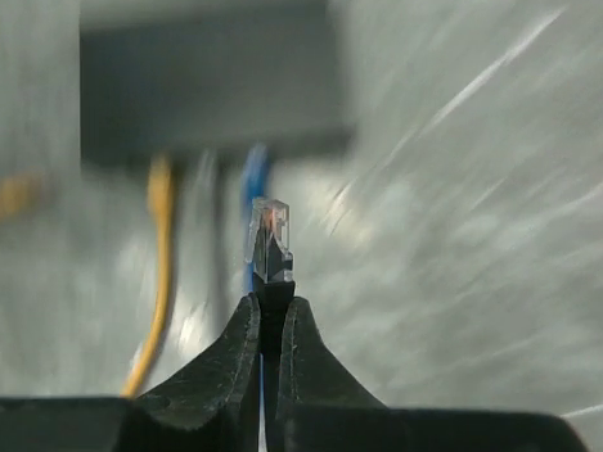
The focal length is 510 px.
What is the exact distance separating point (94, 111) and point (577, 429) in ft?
1.09

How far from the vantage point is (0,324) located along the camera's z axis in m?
0.32

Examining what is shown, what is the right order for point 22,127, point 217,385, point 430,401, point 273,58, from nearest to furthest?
point 217,385
point 430,401
point 273,58
point 22,127

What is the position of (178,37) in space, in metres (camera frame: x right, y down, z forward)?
(-0.076, -0.115, 0.313)

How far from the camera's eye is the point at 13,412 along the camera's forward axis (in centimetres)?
3.3

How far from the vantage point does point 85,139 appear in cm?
30.8

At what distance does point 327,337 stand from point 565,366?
13.2cm

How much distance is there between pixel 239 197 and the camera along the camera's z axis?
0.32m

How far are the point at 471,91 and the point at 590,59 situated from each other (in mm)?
73

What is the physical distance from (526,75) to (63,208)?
11.92 inches

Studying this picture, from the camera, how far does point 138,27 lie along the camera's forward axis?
1.042 feet

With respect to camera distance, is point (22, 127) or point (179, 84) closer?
point (179, 84)

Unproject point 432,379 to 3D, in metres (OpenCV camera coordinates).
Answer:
(0.074, 0.086, 0.282)

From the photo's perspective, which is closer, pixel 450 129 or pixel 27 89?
pixel 450 129

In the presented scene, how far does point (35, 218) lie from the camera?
32.7 cm

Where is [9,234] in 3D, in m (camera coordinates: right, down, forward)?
(-0.191, 0.006, 0.326)

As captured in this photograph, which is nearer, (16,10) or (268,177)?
(268,177)

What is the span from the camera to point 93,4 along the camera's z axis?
35.5 centimetres

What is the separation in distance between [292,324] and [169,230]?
0.21 metres

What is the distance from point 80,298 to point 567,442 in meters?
0.32

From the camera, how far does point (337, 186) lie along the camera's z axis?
0.31 m

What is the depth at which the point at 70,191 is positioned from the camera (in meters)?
0.33

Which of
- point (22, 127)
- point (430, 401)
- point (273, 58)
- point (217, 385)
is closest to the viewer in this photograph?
point (217, 385)
